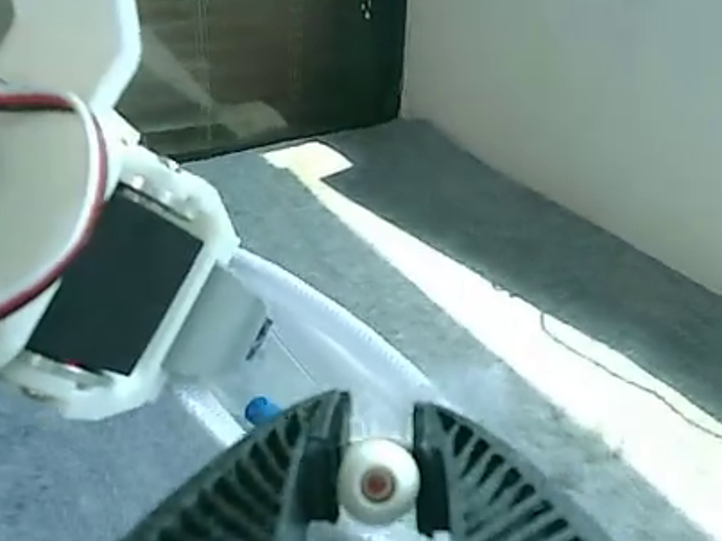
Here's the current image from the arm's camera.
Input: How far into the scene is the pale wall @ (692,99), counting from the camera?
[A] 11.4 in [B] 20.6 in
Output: [B] 20.6 in
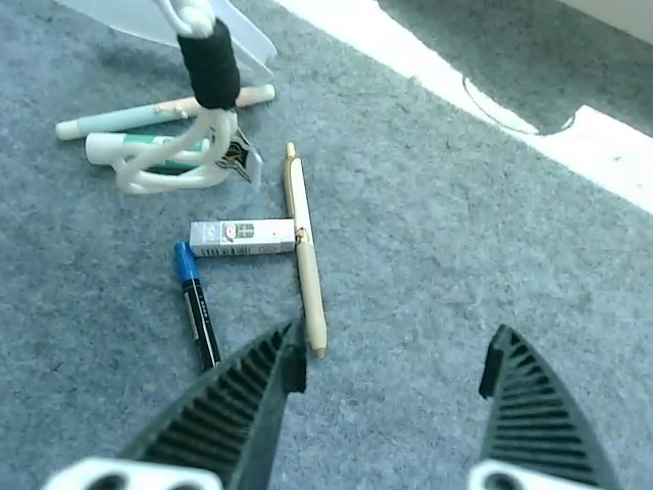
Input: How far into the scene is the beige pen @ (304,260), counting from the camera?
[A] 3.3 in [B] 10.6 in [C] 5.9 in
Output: [B] 10.6 in
